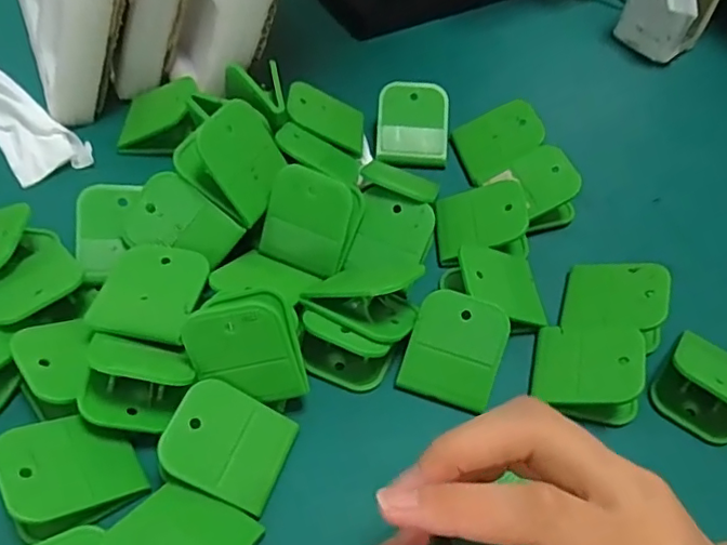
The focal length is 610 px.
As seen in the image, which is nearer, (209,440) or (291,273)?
(209,440)

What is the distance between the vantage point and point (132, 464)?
0.918 feet

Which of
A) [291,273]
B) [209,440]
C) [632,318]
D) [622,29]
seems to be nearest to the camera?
[209,440]

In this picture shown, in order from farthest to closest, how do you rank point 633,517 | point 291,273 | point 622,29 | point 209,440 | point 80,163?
point 622,29
point 80,163
point 291,273
point 209,440
point 633,517

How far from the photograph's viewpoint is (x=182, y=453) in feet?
0.870

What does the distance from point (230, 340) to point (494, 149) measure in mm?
222

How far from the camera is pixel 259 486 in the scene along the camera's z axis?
274mm

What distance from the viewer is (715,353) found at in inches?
12.26

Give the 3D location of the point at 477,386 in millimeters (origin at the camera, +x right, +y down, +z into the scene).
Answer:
(59, 60, 304)

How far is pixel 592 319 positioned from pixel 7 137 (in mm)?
380

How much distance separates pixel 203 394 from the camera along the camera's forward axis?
280 mm

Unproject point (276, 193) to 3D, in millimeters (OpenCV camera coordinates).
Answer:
(-47, -41, 340)

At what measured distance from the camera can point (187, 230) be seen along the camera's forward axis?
0.335 metres

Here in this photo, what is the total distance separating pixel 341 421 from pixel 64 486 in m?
0.127

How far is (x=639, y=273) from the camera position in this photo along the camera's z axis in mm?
333

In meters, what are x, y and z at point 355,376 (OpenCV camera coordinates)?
(-0.004, 0.056, 0.316)

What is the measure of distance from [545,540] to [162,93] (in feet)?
1.265

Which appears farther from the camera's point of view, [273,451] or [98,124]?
[98,124]

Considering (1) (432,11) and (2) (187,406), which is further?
(1) (432,11)

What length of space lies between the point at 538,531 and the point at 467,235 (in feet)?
0.732

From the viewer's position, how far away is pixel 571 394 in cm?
29.5

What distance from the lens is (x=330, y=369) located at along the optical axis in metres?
0.318

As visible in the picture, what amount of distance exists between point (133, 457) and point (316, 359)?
0.327 feet
